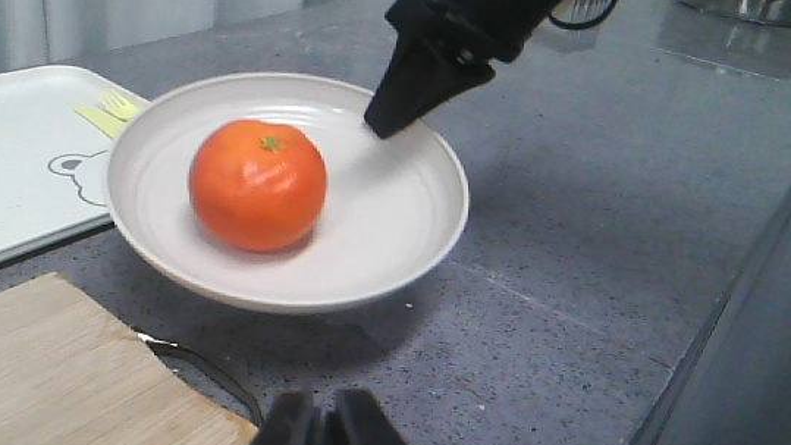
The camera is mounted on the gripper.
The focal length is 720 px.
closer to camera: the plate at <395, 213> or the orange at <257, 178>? Looking at the plate at <395, 213> and the orange at <257, 178>, what sits nearer the lens is the orange.
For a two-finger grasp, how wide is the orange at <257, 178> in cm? The orange at <257, 178> measures 7.1 centimeters across.
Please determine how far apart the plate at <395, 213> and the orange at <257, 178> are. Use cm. The estimated distance from the orange at <257, 178> to the plate at <395, 213> is 9.7 centimeters.
